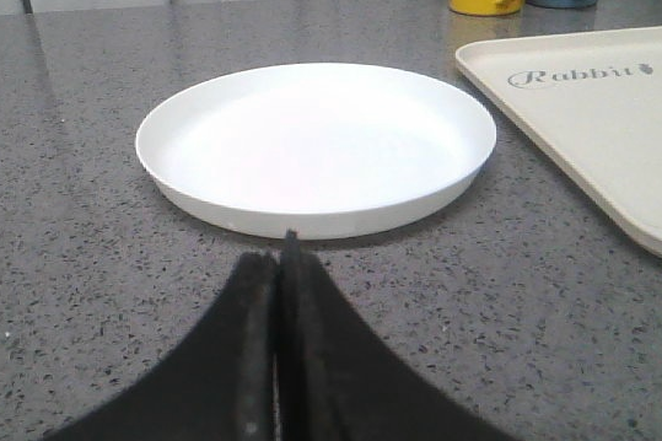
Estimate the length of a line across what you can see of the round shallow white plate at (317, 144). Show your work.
Real size: about 17.1 cm
Edges: (138, 159), (495, 143)
Apparent size = sqrt((495 - 138)^2 + (159 - 143)^2) = 357 px
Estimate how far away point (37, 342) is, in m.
0.211
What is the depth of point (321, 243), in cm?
25.5
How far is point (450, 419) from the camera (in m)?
0.067
